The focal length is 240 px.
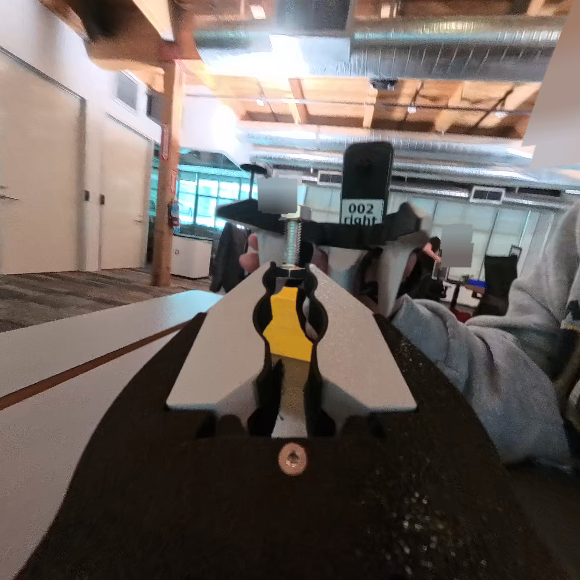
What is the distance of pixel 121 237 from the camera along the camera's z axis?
428.9 centimetres

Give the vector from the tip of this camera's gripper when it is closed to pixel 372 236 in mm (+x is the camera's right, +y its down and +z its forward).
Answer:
(57, -22, 18)

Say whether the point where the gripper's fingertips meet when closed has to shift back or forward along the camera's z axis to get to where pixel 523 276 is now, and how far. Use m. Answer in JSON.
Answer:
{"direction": "forward", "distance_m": 0.168}

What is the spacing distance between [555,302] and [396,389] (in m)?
0.329

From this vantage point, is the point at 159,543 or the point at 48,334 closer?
the point at 159,543

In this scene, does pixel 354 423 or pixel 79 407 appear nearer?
pixel 354 423

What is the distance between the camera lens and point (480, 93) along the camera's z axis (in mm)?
3456

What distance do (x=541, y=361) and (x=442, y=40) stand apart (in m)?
2.847

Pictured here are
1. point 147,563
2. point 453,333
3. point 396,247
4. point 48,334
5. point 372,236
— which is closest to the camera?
point 147,563

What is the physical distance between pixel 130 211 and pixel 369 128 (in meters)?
4.593

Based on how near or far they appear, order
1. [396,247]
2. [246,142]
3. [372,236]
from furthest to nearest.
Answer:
[246,142] → [372,236] → [396,247]

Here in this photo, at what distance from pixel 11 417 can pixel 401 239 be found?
336mm

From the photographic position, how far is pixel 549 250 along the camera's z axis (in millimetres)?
287

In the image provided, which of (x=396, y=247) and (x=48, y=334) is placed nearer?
(x=396, y=247)

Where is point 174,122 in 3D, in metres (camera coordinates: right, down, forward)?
(-1.506, -2.186, 3.181)

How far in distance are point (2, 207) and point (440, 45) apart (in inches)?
183.35

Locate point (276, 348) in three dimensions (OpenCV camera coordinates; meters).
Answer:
(-0.022, 0.098, 0.409)

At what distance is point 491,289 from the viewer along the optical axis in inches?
91.35

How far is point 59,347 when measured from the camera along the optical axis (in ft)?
1.082

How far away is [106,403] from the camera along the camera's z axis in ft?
0.799

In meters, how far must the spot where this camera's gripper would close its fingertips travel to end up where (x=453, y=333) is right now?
0.221

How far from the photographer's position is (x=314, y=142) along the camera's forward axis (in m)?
4.511

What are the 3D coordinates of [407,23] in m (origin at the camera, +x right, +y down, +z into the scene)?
(0.947, -2.154, 1.968)

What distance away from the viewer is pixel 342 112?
4536 mm

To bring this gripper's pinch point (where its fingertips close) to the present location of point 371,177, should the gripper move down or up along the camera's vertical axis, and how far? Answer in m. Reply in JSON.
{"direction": "up", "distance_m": 0.088}

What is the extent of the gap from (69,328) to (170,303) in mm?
231

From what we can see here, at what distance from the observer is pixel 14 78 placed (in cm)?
264.6
